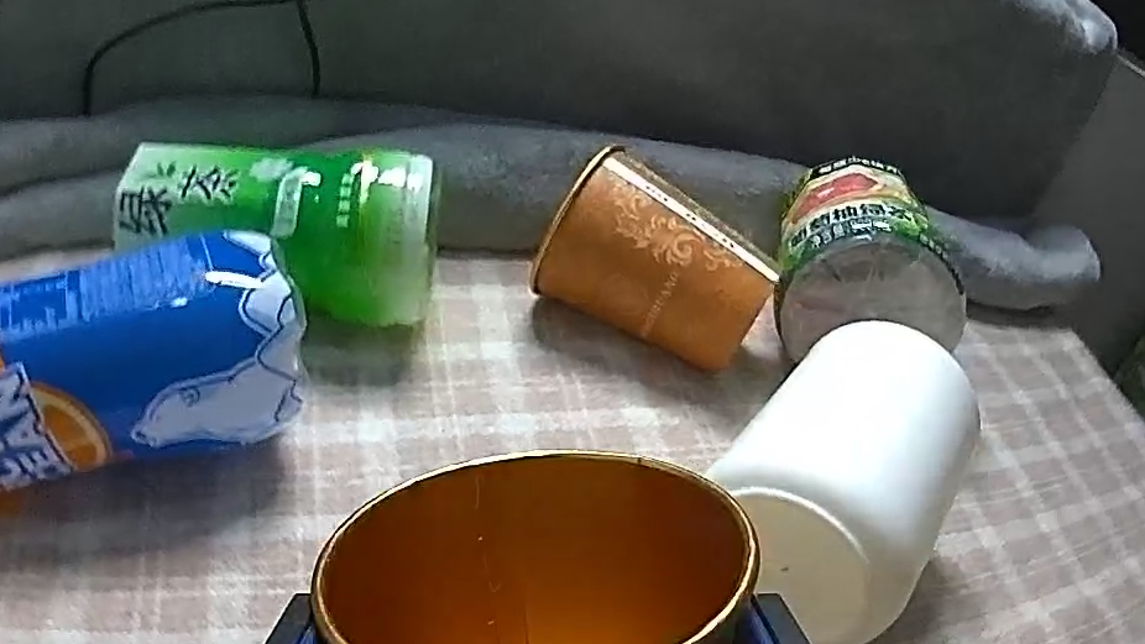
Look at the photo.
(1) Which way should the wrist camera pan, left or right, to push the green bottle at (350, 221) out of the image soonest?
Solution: Right.
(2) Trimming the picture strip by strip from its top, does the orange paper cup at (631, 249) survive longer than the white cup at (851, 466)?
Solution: No.
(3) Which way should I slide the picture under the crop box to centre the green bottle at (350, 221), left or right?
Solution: Right.
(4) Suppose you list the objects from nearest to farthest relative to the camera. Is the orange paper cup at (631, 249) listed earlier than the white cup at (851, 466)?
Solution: No.
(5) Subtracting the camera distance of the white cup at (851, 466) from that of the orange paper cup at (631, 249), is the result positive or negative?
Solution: Positive.
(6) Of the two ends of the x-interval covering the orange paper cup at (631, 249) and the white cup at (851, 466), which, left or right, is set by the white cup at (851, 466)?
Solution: Right.
